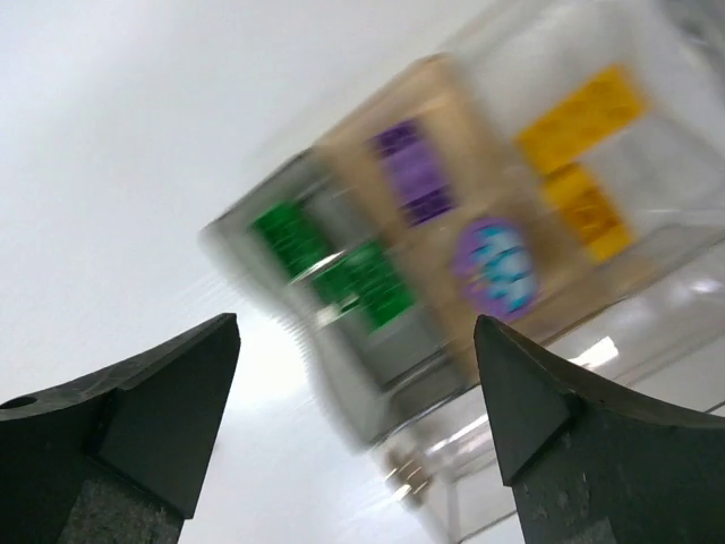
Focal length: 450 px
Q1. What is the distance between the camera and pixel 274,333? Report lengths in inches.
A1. 12.8 inches

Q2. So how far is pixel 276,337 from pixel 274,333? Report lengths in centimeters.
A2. 0.3 centimeters

